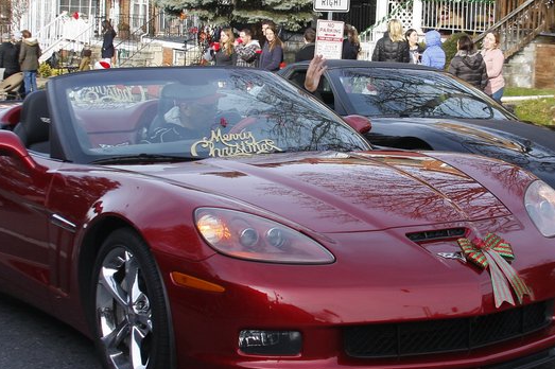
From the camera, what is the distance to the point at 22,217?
5559 millimetres

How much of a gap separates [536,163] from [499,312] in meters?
4.12

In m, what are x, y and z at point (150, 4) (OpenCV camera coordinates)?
(-4.95, -7.00, 42.95)

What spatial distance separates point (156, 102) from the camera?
19.0 feet

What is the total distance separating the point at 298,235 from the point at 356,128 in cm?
195

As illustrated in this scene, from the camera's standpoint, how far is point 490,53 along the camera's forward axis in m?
16.8

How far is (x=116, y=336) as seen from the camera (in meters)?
4.79

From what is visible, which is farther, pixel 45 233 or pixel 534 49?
pixel 534 49

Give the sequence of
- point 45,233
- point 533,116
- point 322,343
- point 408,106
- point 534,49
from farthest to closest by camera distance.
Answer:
point 534,49 > point 533,116 > point 408,106 > point 45,233 > point 322,343

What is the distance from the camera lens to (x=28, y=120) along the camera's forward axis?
5.97 metres

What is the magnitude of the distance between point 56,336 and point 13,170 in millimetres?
911

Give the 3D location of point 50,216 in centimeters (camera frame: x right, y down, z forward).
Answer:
(-107, 15, 527)

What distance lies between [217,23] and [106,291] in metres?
27.4

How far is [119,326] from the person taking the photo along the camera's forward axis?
478 centimetres

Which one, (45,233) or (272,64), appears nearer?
(45,233)

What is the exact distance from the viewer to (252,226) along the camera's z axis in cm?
433

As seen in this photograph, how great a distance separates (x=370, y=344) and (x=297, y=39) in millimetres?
28897

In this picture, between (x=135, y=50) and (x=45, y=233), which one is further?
(x=135, y=50)

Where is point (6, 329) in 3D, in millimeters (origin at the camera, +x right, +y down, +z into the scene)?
(-1449, 774, 6065)

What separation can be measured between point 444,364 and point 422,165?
50.6 inches

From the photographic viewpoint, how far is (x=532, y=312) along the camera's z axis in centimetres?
445

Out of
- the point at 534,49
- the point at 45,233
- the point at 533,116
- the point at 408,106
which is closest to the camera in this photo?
the point at 45,233

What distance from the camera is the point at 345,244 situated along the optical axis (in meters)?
4.27
